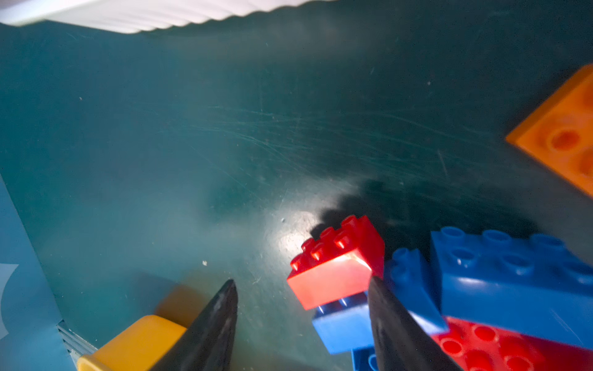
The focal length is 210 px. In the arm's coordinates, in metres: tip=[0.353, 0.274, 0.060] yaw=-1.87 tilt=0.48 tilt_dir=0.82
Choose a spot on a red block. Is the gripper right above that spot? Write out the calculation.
Red block: pixel (338, 262)
Where the gripper would land: (310, 262)
Offset right in the picture ≈ 0.015 m
Offset up in the picture ≈ 0.006 m
Picture right, in the arm's axes = (cos(yaw), sin(yaw)) = (cos(-1.87), sin(-1.87)) = (-0.295, -0.956)
Picture up, in the arm's axes = (-sin(yaw), cos(yaw)) = (0.956, -0.295)
Move = offset right × picture right + offset up × picture up = 0.015 × (-0.295, -0.956) + 0.006 × (0.956, -0.295) = (0.001, -0.016) m
Goal = tip + move = (0.353, 0.274) + (0.001, -0.016) = (0.354, 0.258) m
Length of the move = √(0.001² + (-0.016)²) = 0.016 m
Lined up (within 0.02 m)? 0.016 < 0.02, so yes
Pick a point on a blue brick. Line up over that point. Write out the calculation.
Blue brick: pixel (517, 285)
Where the gripper would land: (310, 262)
Offset right in the picture ≈ 0.078 m
Offset up in the picture ≈ 0.019 m (measured in the arm's xy plane; from this camera angle, the point appears below the landing spot)
Picture right, in the arm's axes = (cos(yaw), sin(yaw)) = (cos(-1.87), sin(-1.87)) = (-0.295, -0.956)
Picture up, in the arm's axes = (-sin(yaw), cos(yaw)) = (0.956, -0.295)
Move = offset right × picture right + offset up × picture up = 0.078 × (-0.295, -0.956) + 0.019 × (0.956, -0.295) = (-0.005, -0.080) m
Goal = tip + move = (0.353, 0.274) + (-0.005, -0.080) = (0.348, 0.194) m
Length of the move = √((-0.005)² + (-0.080)²) = 0.080 m
Already lined up (within 0.02 m)? 0.080 ≥ 0.02, so no
